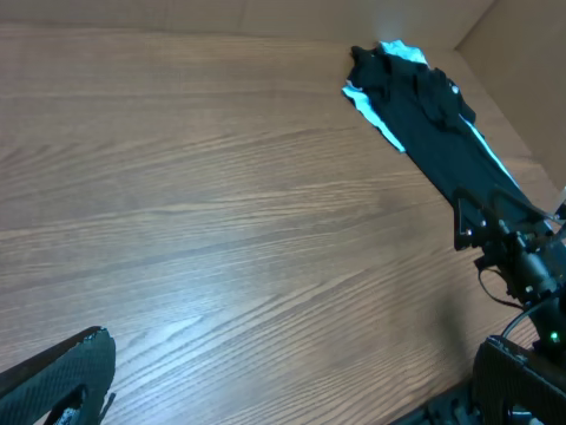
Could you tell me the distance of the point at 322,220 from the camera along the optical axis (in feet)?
2.049

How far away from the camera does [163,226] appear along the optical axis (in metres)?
0.530

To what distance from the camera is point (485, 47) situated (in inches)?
39.80

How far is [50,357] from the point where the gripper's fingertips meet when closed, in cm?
5.2

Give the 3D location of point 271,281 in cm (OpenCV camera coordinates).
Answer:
(-1.5, 9.7, 54.2)

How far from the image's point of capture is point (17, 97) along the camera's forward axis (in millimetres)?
551

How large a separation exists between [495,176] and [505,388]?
0.860 metres

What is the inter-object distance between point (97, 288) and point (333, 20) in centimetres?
71.5

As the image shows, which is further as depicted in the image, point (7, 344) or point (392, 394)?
point (392, 394)

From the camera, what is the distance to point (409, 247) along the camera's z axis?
0.658 m

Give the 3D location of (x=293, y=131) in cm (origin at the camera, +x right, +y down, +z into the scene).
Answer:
(1.9, -14.7, 70.1)

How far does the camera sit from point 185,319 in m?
0.480

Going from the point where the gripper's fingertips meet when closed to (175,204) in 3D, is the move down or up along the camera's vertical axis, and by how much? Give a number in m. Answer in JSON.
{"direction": "up", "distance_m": 0.045}

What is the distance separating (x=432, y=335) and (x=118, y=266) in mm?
466

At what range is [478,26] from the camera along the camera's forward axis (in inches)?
39.92

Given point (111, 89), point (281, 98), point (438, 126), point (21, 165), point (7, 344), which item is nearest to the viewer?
point (7, 344)

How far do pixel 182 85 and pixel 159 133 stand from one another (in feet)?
0.382

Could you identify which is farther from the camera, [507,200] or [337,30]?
[337,30]

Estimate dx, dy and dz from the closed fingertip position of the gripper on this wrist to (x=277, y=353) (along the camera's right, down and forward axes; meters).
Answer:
(-0.009, 0.149, 0.400)

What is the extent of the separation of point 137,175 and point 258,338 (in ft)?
0.935

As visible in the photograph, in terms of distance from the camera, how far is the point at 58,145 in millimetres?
536

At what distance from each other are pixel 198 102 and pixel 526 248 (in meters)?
0.535

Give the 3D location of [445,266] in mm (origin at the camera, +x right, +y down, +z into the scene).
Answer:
(286, 95, 663)

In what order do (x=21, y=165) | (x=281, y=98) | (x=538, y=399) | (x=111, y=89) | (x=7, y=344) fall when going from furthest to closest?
(x=281, y=98) > (x=111, y=89) > (x=21, y=165) > (x=7, y=344) > (x=538, y=399)

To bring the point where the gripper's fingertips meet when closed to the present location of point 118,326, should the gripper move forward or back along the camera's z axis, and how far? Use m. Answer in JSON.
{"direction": "forward", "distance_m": 0.357}

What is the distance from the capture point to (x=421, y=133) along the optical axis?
2.617 feet
